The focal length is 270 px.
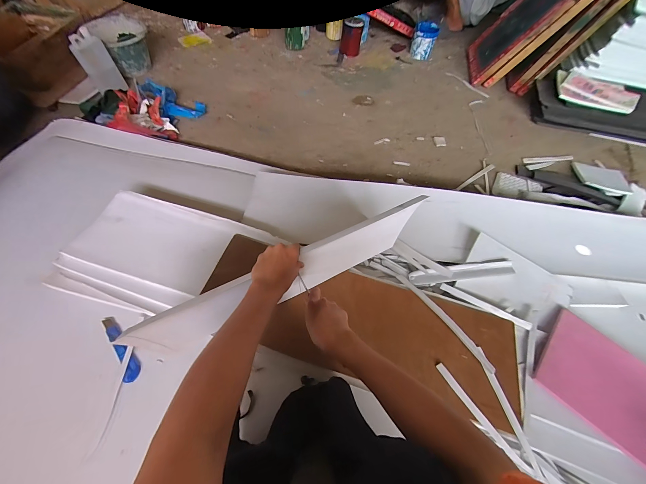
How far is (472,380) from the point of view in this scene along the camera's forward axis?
552 millimetres

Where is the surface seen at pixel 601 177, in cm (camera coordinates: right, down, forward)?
(105.9, -24.5, 103.6)

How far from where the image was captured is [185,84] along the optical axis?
1207mm

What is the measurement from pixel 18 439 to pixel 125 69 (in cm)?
133.0

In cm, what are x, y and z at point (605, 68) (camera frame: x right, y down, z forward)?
(117.5, -72.3, 113.4)

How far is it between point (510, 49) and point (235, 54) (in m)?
1.269

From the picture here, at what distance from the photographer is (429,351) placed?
1.894ft

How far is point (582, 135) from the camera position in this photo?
122.6cm

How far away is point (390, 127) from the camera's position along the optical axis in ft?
3.783

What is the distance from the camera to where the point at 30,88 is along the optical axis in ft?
3.604

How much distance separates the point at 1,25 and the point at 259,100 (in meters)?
1.224

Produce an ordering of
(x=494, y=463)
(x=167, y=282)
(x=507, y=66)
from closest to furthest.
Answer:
(x=494, y=463) < (x=167, y=282) < (x=507, y=66)

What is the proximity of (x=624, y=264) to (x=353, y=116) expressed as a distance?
1.152 m

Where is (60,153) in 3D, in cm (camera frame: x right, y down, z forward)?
(-83.1, -28.1, 86.1)

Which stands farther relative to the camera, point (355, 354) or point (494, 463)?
point (355, 354)

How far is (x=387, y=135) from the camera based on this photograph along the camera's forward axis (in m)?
1.126

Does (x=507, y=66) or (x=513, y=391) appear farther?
(x=507, y=66)

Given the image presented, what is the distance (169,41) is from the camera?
4.537 feet

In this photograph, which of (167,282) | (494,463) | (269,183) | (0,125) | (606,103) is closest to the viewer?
(494,463)

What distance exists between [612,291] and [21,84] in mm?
2113

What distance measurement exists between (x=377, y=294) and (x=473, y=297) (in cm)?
22.9

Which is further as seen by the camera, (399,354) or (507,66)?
(507,66)

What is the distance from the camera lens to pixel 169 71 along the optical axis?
4.096 ft
